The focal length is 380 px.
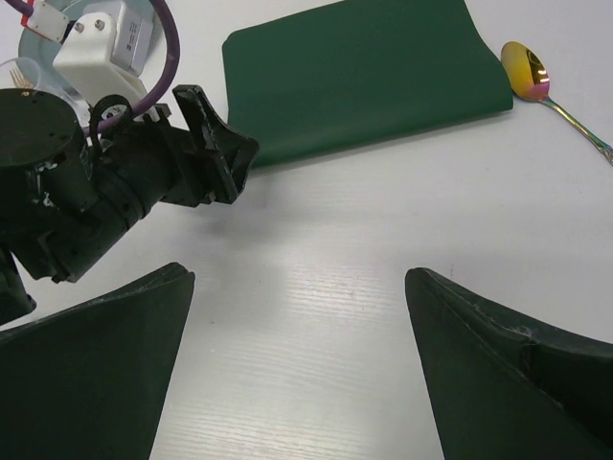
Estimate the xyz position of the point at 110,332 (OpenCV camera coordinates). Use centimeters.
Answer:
(-4.6, 2.5, 8.8)

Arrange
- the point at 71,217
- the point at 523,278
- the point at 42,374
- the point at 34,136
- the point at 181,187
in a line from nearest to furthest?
the point at 42,374
the point at 34,136
the point at 71,217
the point at 181,187
the point at 523,278

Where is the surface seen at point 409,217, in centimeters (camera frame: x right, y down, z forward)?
(10.5, -1.0, 37.5)

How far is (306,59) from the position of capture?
0.46 metres

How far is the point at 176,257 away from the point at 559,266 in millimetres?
376

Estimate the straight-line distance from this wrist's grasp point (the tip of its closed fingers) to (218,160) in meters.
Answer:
0.18

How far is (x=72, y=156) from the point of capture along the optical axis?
0.19m

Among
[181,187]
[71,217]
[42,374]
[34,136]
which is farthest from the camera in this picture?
[181,187]

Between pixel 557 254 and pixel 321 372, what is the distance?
24.0 centimetres

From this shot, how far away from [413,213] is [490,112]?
0.13m

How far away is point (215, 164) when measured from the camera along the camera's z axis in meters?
0.30

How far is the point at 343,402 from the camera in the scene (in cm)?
33.2

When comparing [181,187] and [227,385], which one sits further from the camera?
[227,385]

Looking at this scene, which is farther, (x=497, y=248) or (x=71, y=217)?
(x=497, y=248)

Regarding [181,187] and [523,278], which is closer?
[181,187]

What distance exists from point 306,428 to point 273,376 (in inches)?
2.12

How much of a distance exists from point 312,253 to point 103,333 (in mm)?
302

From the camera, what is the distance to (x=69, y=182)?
199 mm

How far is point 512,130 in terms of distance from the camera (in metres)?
0.38

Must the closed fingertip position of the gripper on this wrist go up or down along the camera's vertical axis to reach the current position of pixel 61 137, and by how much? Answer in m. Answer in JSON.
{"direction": "up", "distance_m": 0.063}

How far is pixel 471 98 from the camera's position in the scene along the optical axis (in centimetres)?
37.9

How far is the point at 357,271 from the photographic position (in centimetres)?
36.7

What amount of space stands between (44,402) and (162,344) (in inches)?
2.17

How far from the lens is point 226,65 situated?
0.48 m

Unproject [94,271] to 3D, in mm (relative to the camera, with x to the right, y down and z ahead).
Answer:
(-238, 51, 424)

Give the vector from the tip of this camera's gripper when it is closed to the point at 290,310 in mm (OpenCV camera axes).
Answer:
(-11, 63, 218)

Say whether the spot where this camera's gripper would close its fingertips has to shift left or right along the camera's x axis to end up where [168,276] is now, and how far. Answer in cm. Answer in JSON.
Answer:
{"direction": "left", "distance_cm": 4.3}
